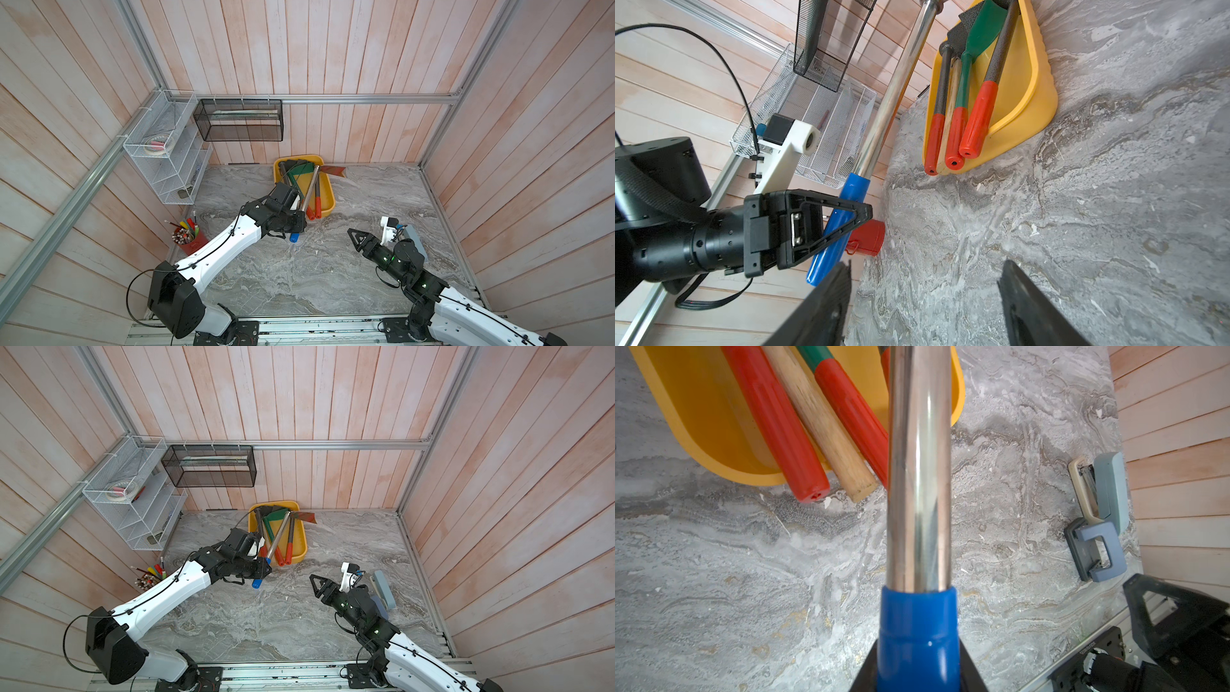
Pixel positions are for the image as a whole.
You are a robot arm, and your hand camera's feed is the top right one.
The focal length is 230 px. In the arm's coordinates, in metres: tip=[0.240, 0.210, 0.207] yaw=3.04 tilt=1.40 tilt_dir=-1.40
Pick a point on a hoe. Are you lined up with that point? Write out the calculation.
Hoe: at (896, 85)
Spot straight below the gripper: (1153, 329)
Offset right in the image ≈ -0.054 m
Offset up in the image ≈ 0.203 m
Image right, in the arm's axes = (cos(yaw), sin(yaw)) = (cos(3.04), sin(3.04)) = (-0.995, 0.101)
Image up, in the arm's axes = (-sin(yaw), cos(yaw)) = (-0.101, -0.995)
Move = offset right · image right + offset up · image up = -0.054 · (-0.995, 0.101) + 0.203 · (-0.101, -0.995) = (0.033, -0.207) m
Target = tip + move = (0.240, 0.210) + (0.033, -0.207) = (0.273, 0.003) m
Length of the move = √(0.033² + (-0.207)²) = 0.210 m
Lined up (within 0.02 m)? 0.210 ≥ 0.02, so no
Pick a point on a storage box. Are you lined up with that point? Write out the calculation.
Storage box: at (1037, 69)
Spot straight below the gripper: (1153, 329)
Offset right in the image ≈ 0.046 m (measured in the arm's xy plane; from this camera angle, the point appears left of the landing spot)
Offset up in the image ≈ 0.216 m
Image right, in the arm's axes = (cos(yaw), sin(yaw)) = (cos(3.04), sin(3.04)) = (-0.995, 0.101)
Image up, in the arm's axes = (-sin(yaw), cos(yaw)) = (-0.101, -0.995)
Move = offset right · image right + offset up · image up = 0.046 · (-0.995, 0.101) + 0.216 · (-0.101, -0.995) = (-0.068, -0.210) m
Target = tip + move = (0.240, 0.210) + (-0.068, -0.210) = (0.172, 0.000) m
Length of the move = √((-0.068)² + (-0.210)²) = 0.221 m
Lined up (within 0.02 m)? 0.221 ≥ 0.02, so no
